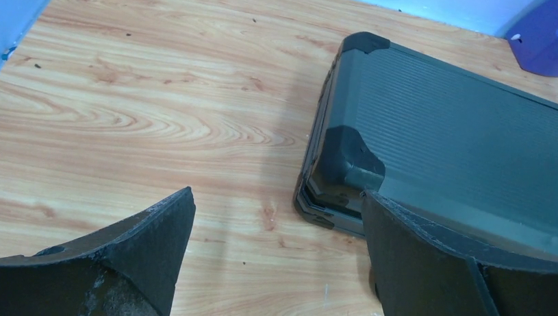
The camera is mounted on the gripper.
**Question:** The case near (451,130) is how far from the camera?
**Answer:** Depth: 28.9 centimeters.

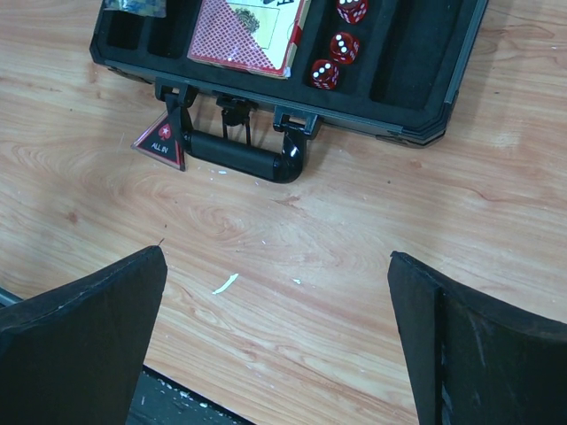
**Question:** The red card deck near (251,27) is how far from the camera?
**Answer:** Depth: 29.2 centimeters.

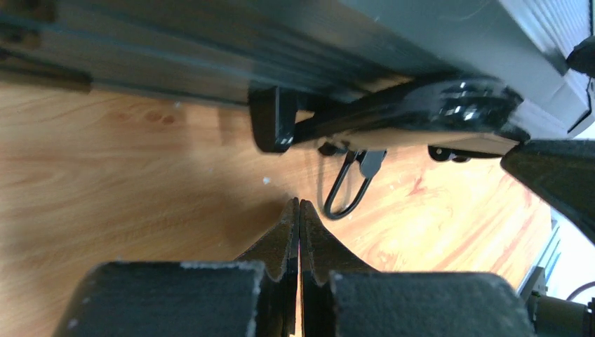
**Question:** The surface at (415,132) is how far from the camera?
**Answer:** Depth: 7.6 centimeters.

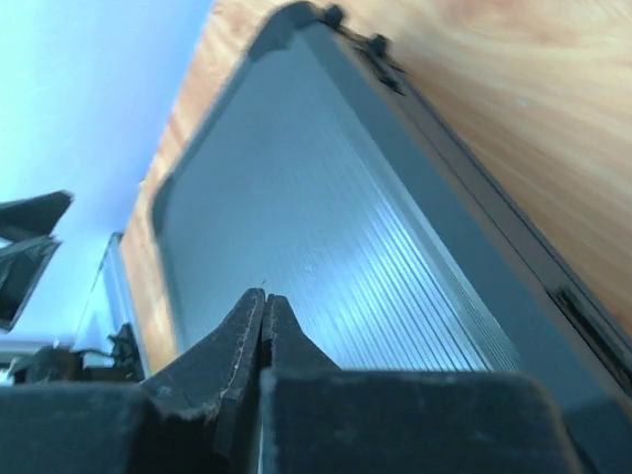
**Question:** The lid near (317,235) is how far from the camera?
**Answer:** Depth: 23.7 centimeters.

